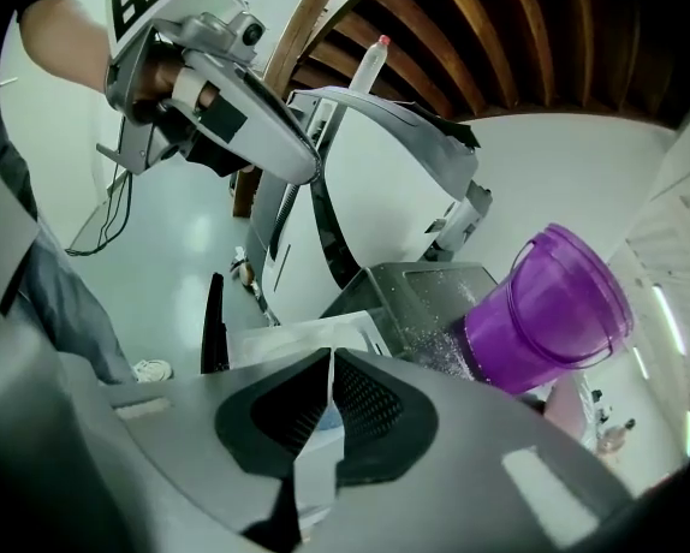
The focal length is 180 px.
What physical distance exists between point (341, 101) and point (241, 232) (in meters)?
1.277

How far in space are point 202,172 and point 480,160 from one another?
2680 millimetres

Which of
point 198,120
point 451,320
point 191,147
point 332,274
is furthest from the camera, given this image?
point 332,274

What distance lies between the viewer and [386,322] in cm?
17.2

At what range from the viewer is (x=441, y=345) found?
0.169m

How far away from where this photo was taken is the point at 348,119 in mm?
328

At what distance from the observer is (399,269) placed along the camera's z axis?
22.6cm

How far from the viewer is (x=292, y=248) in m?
0.553

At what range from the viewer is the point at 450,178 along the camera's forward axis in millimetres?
350

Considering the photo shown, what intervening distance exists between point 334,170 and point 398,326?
0.389m

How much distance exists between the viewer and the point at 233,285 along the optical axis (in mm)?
1010

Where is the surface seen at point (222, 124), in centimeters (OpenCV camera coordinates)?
(-6.4, -7.9, 6.4)

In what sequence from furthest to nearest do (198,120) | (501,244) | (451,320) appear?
(501,244)
(451,320)
(198,120)

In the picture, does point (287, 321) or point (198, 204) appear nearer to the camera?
point (287, 321)

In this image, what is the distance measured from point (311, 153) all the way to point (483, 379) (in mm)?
273

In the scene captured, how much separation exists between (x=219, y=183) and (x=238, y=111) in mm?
2108

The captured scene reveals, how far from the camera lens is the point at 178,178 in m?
1.274

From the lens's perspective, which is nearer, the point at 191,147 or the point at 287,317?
the point at 191,147

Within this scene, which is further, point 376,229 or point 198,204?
point 198,204

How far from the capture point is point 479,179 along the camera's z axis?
1.090 m

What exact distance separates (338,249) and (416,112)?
17.18 inches

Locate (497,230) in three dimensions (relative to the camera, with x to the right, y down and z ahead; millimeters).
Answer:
(1101, -309, 1072)

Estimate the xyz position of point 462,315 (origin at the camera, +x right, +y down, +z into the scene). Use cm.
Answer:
(16.4, 5.7, 23.1)
